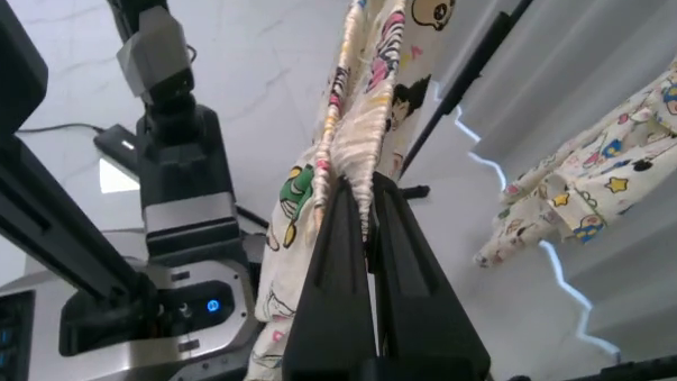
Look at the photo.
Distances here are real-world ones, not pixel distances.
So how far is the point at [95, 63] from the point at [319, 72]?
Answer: 89 centimeters
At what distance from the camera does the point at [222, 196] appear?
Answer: 61 centimeters
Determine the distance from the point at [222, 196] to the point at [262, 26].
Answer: 139 centimeters
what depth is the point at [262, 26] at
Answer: 174 centimeters
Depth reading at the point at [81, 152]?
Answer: 112 centimeters
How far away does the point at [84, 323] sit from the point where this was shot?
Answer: 44 centimeters
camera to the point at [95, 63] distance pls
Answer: 132 centimeters
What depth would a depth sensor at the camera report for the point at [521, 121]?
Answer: 145 centimeters
